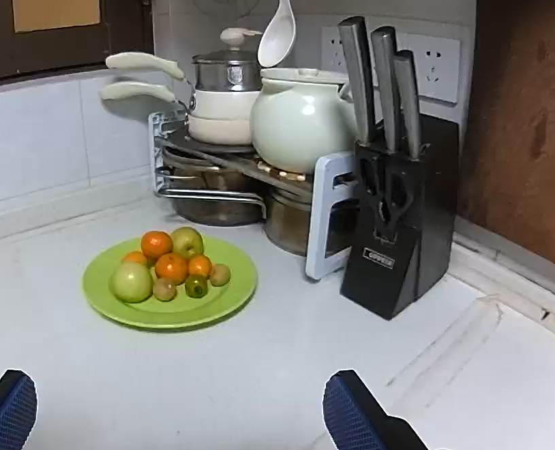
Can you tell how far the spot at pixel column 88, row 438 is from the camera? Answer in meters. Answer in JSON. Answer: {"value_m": 0.30}
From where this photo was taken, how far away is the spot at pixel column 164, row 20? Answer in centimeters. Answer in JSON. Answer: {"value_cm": 73}
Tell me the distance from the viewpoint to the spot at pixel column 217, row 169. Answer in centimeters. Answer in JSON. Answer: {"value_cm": 64}
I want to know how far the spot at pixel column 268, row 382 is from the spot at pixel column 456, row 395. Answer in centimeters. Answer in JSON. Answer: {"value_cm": 20}
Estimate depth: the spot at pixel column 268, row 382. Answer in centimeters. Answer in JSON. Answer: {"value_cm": 39}
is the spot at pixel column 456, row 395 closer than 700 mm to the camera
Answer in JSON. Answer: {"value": true}
